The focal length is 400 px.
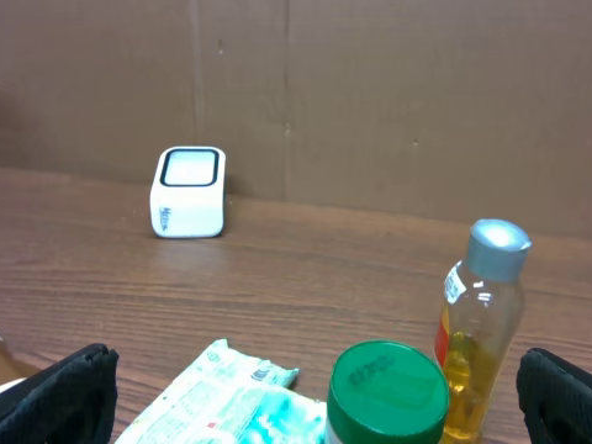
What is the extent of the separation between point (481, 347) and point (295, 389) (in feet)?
0.509

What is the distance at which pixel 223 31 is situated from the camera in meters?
0.572

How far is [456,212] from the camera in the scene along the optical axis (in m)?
0.590

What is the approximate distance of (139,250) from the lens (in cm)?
50.1

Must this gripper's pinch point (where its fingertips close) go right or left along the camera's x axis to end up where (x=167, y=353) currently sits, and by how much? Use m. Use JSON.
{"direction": "left", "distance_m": 0.115}

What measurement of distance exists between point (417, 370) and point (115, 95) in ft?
2.088

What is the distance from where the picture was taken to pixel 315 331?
14.66 inches

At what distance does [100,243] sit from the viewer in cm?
51.5

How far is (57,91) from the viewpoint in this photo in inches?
27.06

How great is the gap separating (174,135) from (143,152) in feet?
0.229

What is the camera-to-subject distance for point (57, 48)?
0.654 m

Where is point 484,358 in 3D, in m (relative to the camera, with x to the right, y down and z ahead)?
(0.104, 0.076, 0.214)

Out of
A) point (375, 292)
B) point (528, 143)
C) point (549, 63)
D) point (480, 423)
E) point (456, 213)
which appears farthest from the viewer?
point (456, 213)

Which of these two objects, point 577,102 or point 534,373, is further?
point 577,102

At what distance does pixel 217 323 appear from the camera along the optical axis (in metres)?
0.381

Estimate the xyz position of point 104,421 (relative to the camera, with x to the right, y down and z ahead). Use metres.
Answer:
(-0.043, 0.045, 0.094)

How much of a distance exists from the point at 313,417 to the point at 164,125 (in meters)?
0.536

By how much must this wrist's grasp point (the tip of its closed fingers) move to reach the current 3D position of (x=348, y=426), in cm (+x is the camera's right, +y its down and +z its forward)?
(1.9, 6.7, 10.3)

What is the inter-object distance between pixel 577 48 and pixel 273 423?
0.543m

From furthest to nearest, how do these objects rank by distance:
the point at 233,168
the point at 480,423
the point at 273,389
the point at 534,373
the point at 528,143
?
the point at 233,168
the point at 528,143
the point at 273,389
the point at 480,423
the point at 534,373

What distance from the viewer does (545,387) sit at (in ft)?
0.259

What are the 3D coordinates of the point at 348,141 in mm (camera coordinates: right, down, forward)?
(79, -120, 589)

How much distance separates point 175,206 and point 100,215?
15.1 centimetres

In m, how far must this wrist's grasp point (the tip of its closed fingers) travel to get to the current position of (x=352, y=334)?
0.285

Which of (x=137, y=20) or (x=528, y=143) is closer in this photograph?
(x=528, y=143)

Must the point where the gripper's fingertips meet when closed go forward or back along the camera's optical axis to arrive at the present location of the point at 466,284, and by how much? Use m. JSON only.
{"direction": "forward", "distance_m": 0.122}

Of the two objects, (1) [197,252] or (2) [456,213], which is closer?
(1) [197,252]
